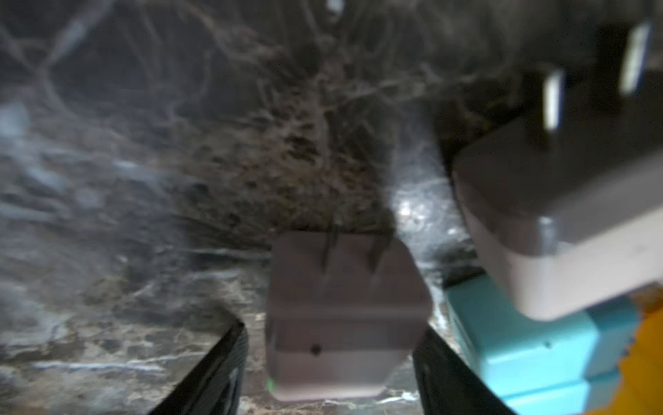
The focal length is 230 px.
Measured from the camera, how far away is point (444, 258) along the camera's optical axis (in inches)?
3.32

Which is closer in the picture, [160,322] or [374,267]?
[374,267]

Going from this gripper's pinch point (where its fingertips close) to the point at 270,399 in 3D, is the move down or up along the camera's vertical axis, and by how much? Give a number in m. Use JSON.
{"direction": "down", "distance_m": 0.052}

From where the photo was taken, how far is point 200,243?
0.228 feet

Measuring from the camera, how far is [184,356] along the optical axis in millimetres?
99

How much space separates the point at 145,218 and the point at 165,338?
5.6 cm

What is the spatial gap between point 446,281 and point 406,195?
4.5cm

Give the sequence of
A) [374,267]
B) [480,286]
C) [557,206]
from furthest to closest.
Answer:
[480,286] → [374,267] → [557,206]

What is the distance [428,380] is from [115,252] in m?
0.110

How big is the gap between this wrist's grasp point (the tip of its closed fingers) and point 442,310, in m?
0.051

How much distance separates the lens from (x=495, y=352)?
0.072 m

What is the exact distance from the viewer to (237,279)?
0.259 feet

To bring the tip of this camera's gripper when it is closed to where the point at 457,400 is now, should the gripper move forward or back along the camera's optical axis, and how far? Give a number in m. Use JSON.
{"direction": "back", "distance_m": 0.030}

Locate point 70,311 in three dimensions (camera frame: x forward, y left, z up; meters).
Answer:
(0.079, 0.087, -0.035)

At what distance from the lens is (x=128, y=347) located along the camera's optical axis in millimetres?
92

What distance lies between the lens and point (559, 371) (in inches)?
3.05

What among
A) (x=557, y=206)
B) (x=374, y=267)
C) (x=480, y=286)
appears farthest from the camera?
(x=480, y=286)

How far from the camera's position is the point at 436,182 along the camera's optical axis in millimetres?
67

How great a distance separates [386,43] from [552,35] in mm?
37

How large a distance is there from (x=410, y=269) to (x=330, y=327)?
0.086ft

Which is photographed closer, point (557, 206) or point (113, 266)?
point (557, 206)

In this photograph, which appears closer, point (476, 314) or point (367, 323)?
point (367, 323)

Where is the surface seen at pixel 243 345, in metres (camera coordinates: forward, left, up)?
(0.093, 0.033, -0.053)

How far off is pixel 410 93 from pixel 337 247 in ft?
0.134

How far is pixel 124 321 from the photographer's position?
8.4 centimetres

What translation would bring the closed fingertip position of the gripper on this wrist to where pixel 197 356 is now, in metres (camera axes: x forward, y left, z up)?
(0.005, 0.056, -0.012)

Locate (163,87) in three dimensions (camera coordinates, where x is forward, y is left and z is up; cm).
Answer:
(4.8, 3.4, 2.2)
